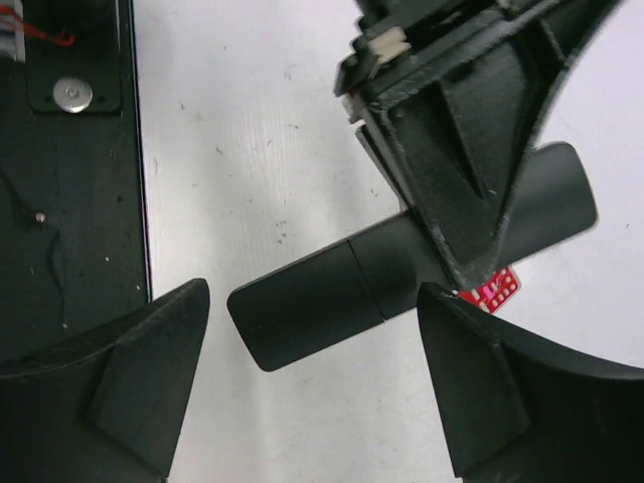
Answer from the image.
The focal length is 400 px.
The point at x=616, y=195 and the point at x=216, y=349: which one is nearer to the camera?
Closer: the point at x=216, y=349
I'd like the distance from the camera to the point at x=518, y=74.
13.4 centimeters from the camera.
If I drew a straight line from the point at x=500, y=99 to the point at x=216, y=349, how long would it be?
It comes to 29.8 centimeters.
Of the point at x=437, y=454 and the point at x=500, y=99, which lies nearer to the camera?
The point at x=500, y=99 is closer.
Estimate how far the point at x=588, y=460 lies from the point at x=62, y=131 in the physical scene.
That's roughly 39.5 centimeters.
